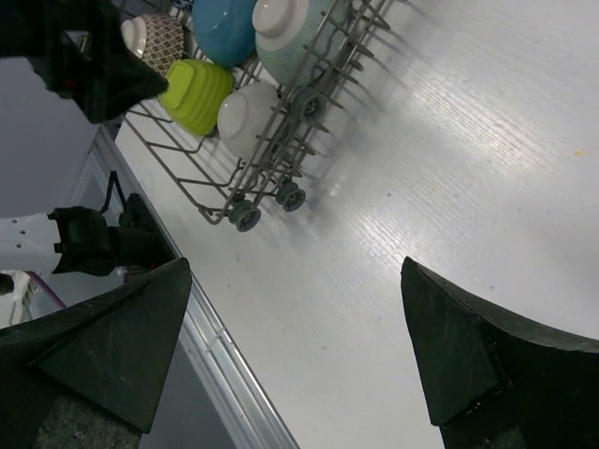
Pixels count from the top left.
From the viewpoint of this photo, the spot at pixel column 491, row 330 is 3.1 in away.
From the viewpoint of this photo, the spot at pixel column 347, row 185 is 15.4 in away.
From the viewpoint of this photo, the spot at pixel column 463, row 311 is 3.5 in away.
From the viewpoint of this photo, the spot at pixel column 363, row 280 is 14.8 in away.
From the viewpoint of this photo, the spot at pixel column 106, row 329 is 3.5 in away.
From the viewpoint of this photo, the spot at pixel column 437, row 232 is 13.1 in away.
